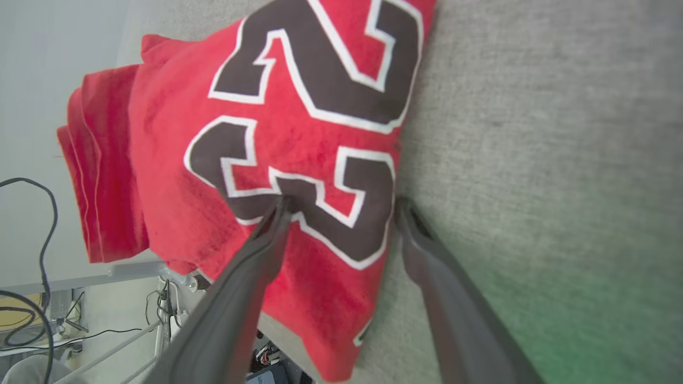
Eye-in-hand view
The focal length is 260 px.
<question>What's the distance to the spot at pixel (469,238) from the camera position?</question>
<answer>Approximately 0.082 m.</answer>
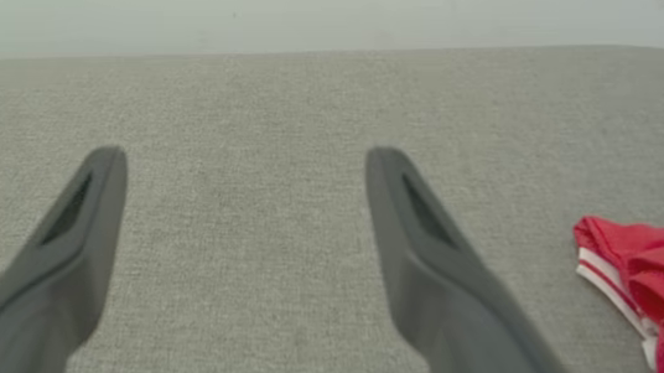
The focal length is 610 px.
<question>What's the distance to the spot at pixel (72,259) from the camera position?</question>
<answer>Approximately 0.077 m.</answer>
